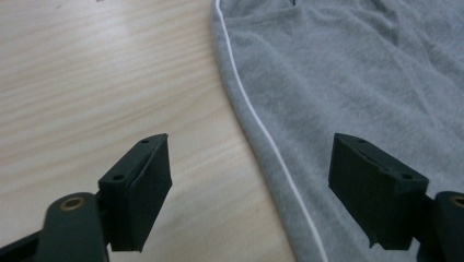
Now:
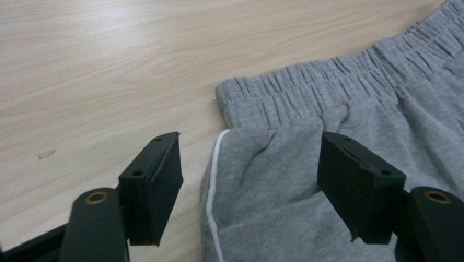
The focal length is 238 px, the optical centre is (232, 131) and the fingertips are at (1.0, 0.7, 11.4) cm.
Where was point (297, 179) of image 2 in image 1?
[275, 4]
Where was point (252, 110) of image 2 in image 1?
out of view
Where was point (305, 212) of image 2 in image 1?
[293, 17]
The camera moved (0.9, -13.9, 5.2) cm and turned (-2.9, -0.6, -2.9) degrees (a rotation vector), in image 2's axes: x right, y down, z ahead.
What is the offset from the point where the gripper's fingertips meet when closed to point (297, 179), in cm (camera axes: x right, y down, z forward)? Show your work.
In image 1: (275, 4)
Lens distortion: small
With the camera's turn undone = (275, 4) rotated by (2.9, 0.6, 2.9) degrees = (286, -10)
Parallax in y = -10 - 179 = -189 px
Pixels from centre = -10 - 131 = -141 px
Depth = (focal length * move down - pixels from centre * move ahead) / parallax = (238 * (-13.9) - (-141) * 5.2) / (-189) = (-3308.2 - (-733.2)) / (-189) = -2575 / (-189) = 13.6 cm
Right of the camera = (x - centre x) * depth / focal length = (297 - 232) * 13.6 / 238 = 3.7 cm
Down from the camera = (y - centre y) * depth / focal length = (179 - 131) * 13.6 / 238 = 2.7 cm
Offset = (right, down, depth) - fingertips = (3.7, 2.7, 13.6) - (1.0, 0.7, 11.4) = (2.7, 2.0, 2.2) cm
Is that point where the fingertips would close? no
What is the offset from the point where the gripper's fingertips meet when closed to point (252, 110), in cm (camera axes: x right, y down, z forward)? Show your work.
In image 1: out of view, so can't triangulate
Estimated depth ≈ 16.7 cm
Right of the camera = (x - centre x) * depth / focal length = (252 - 232) * 16.7 / 238 = 1.4 cm
Down from the camera = (y - centre y) * depth / focal length = (110 - 131) * 16.7 / 238 = -1.5 cm
Offset = (right, down, depth) - fingertips = (1.4, -1.5, 16.7) - (1.0, 0.7, 11.4) = (0.4, -2.2, 5.3) cm
Is that point where the fingertips would close? no
